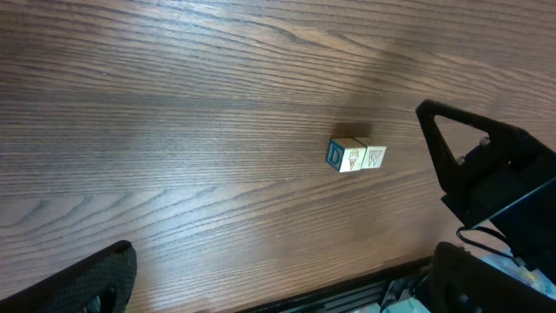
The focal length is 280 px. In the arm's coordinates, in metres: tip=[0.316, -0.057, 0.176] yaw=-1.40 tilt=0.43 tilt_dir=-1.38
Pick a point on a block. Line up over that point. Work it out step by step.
Block: pixel (346, 150)
Going straight down, the gripper lands at: (189, 110)
Error right in the picture ≈ 0.153 m
Error up in the picture ≈ -0.054 m
Picture right, in the arm's axes = (cos(yaw), sin(yaw)) = (cos(-1.40), sin(-1.40)) = (0.170, -0.985)
Picture up, in the arm's axes = (-sin(yaw), cos(yaw)) = (0.985, 0.170)
Move = error right × picture right + error up × picture up = 0.153 × (0.170, -0.985) + (-0.054) × (0.985, 0.170) = (-0.027, -0.160) m
New position = tip + move = (0.316, -0.057) + (-0.027, -0.160) = (0.289, -0.217) m
Distance to move = √((-0.027)² + (-0.160)²) = 0.162 m
Already lined up (within 0.02 m)? 0.162 ≥ 0.02, so no
